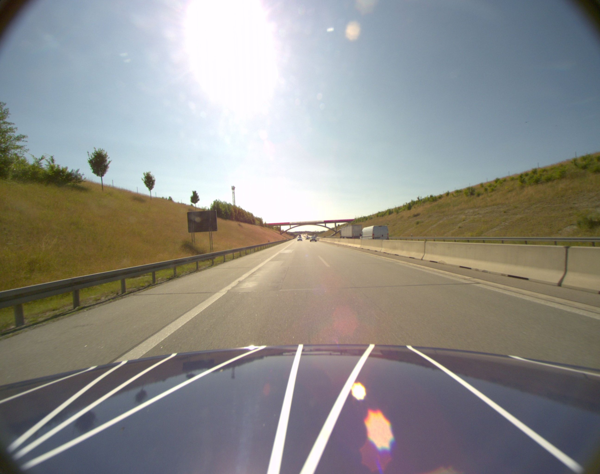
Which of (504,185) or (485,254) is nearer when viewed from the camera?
(485,254)

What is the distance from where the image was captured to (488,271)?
7.34 m

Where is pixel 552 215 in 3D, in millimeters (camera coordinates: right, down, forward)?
(27976, -2610, 23457)

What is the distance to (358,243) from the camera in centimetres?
2451

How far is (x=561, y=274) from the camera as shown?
17.6ft

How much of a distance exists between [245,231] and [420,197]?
60.8 meters

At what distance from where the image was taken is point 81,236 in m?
13.1

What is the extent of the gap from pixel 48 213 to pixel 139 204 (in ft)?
47.9

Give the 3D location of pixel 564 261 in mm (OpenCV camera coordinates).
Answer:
(6642, 556, 5307)

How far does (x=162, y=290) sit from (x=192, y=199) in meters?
52.8

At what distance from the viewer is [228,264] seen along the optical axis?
13780 millimetres

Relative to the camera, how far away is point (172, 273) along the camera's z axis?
10.8m

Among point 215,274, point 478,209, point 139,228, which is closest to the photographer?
point 215,274

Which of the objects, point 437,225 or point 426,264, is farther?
point 437,225

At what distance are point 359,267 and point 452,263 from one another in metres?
3.93

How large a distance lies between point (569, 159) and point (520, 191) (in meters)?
9.03

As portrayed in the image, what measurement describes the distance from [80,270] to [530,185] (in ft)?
175

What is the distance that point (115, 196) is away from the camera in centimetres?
2625

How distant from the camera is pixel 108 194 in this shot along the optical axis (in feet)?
86.6

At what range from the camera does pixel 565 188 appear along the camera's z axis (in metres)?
26.8

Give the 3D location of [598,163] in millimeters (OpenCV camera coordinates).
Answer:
(38770, -9918, 27460)

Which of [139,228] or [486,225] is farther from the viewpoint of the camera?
[486,225]

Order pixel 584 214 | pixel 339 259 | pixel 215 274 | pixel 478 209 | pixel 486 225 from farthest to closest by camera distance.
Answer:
1. pixel 478 209
2. pixel 486 225
3. pixel 584 214
4. pixel 339 259
5. pixel 215 274
